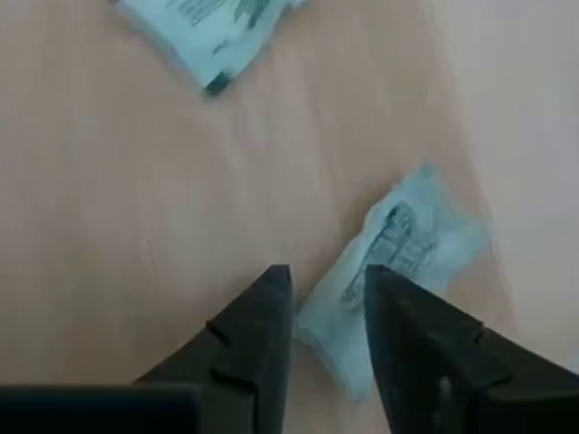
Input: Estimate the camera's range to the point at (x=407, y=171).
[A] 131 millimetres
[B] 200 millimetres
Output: [A] 131 millimetres
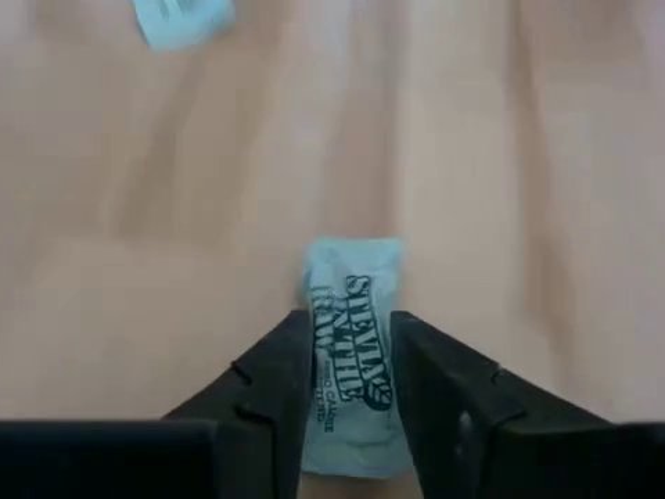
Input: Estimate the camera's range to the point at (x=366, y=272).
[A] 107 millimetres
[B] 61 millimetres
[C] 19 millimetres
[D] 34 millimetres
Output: [A] 107 millimetres
